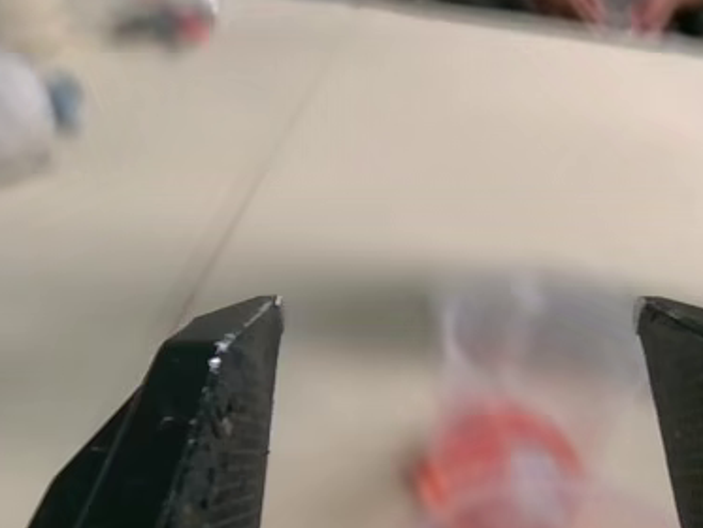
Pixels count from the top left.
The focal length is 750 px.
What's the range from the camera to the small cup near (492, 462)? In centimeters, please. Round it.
30 centimeters from the camera.
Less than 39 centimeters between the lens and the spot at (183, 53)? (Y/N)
N
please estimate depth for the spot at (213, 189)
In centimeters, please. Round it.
Looks like 47 centimeters.
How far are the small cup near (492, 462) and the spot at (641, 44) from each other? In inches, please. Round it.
I'd say 25 inches.
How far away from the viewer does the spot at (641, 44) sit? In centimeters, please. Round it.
About 78 centimeters.
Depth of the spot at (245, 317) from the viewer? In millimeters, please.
The depth is 86 millimeters.
